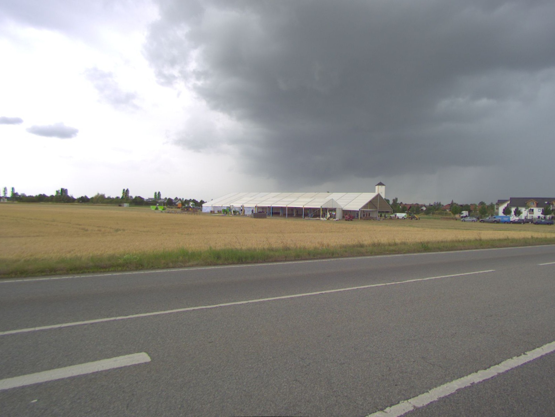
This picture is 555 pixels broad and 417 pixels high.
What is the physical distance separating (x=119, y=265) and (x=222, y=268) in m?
2.70

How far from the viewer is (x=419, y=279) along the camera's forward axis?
7854 millimetres

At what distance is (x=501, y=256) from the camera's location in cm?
1276

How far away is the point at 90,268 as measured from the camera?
839 centimetres

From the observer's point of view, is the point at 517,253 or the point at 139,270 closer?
the point at 139,270

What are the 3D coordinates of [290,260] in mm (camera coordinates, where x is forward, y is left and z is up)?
(10604, -412, -1540)

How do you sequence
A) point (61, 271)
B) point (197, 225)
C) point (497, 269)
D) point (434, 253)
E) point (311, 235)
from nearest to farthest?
point (61, 271)
point (497, 269)
point (434, 253)
point (311, 235)
point (197, 225)

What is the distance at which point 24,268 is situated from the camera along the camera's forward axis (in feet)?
25.8

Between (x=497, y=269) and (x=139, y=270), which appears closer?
(x=139, y=270)

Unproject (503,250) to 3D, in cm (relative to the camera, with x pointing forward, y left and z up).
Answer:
(1518, -994, -176)

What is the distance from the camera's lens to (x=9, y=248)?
11588mm

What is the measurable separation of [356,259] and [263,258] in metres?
3.05

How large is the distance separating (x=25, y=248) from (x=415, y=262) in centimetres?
1304

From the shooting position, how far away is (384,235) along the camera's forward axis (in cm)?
2179

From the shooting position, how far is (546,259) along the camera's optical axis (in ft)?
40.0

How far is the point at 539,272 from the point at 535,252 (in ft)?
21.7

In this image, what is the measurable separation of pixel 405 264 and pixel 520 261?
435cm

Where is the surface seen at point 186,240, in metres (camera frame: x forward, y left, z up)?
(15.67, 4.19, -1.42)

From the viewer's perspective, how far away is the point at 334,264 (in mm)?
9960

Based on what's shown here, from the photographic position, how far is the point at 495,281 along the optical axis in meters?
7.81

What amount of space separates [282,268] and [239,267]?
1.15 meters

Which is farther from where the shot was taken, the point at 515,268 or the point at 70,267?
the point at 515,268

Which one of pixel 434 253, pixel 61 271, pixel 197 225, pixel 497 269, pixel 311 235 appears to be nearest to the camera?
pixel 61 271
